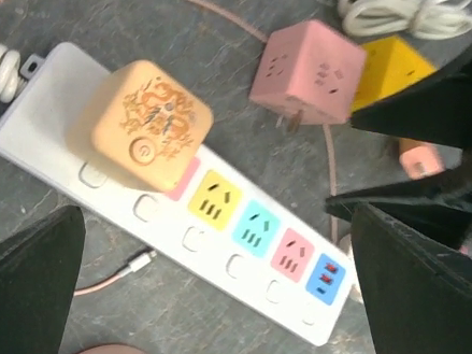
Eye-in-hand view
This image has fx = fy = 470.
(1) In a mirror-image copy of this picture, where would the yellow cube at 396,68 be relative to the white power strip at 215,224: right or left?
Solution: left
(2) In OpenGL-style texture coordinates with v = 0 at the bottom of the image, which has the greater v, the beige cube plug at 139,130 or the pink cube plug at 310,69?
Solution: the pink cube plug
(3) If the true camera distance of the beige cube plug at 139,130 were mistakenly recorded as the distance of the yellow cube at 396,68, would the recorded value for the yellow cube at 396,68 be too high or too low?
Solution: too low
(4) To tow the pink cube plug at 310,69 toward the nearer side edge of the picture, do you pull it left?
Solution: no
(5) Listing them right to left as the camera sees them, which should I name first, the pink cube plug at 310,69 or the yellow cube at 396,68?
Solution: the yellow cube
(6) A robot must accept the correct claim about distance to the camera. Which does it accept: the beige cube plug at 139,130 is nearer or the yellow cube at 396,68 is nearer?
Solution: the beige cube plug is nearer
